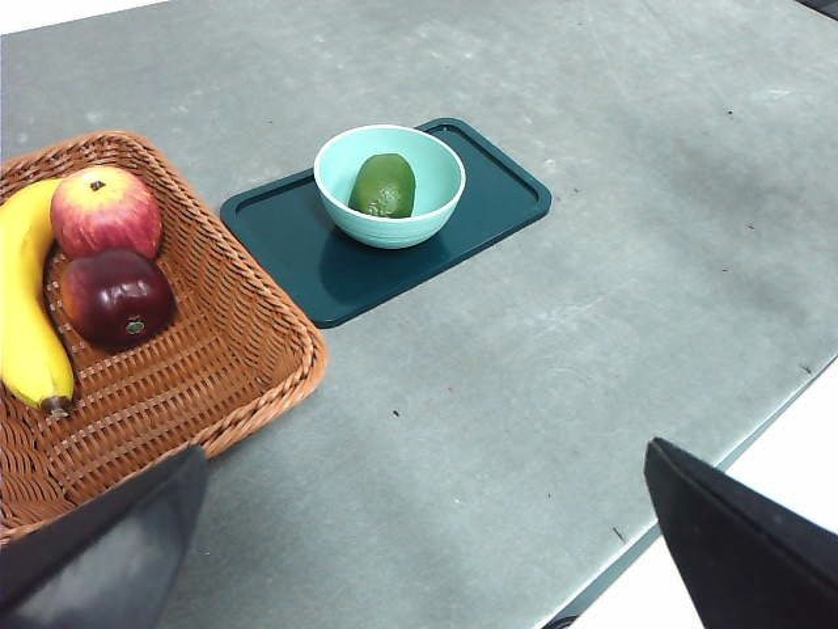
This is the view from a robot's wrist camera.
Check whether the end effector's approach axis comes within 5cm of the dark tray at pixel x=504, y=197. No
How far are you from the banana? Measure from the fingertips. 35.1cm
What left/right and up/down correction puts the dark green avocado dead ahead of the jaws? Left by 3.8cm, up by 0.3cm
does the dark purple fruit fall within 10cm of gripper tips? No
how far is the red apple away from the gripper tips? 35.9cm
